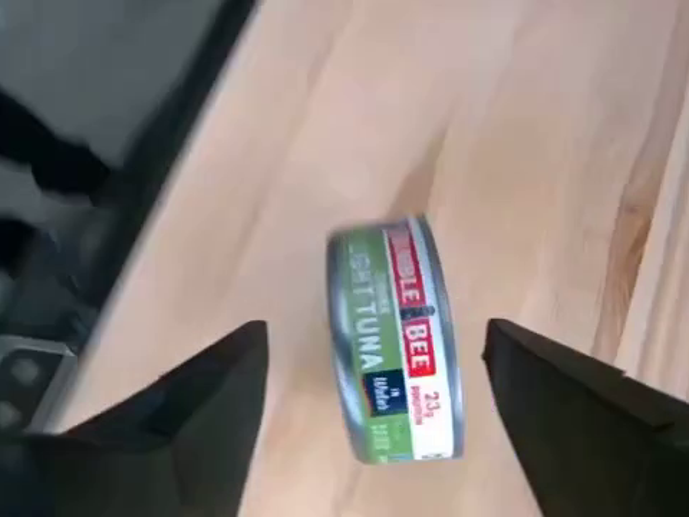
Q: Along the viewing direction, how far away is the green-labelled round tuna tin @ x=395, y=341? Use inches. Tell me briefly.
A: The green-labelled round tuna tin @ x=395, y=341 appears at a camera distance of 5.1 inches.
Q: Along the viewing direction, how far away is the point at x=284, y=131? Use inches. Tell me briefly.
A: The point at x=284, y=131 appears at a camera distance of 9.5 inches.
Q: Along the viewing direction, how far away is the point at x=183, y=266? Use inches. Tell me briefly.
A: The point at x=183, y=266 appears at a camera distance of 9.0 inches.
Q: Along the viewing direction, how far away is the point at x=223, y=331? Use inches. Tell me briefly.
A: The point at x=223, y=331 appears at a camera distance of 8.6 inches.
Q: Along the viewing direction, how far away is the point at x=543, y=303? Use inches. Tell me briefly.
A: The point at x=543, y=303 appears at a camera distance of 8.3 inches.
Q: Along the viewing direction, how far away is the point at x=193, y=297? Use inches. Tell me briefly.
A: The point at x=193, y=297 appears at a camera distance of 8.8 inches.
